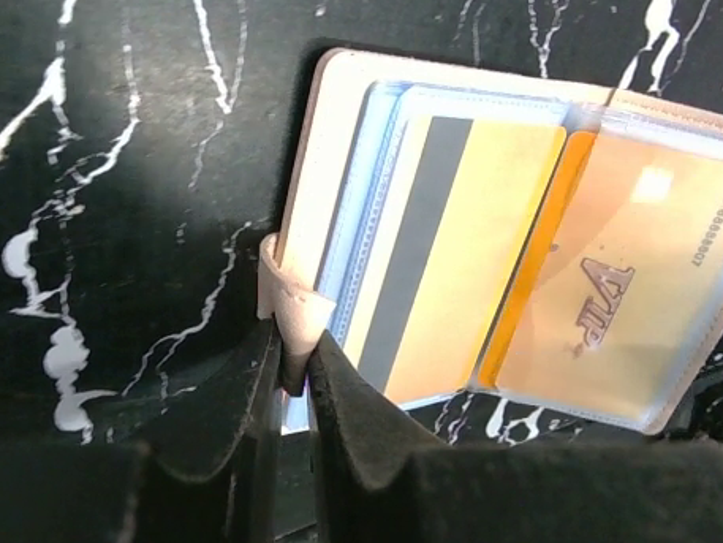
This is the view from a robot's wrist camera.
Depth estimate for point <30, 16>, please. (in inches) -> 3.6 inches
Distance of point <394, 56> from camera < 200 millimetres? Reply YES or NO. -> YES
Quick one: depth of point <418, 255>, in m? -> 0.160 metres
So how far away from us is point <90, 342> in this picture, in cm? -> 12.6 centimetres
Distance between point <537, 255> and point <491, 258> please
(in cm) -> 1.6 centimetres
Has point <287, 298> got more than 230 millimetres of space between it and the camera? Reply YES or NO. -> NO
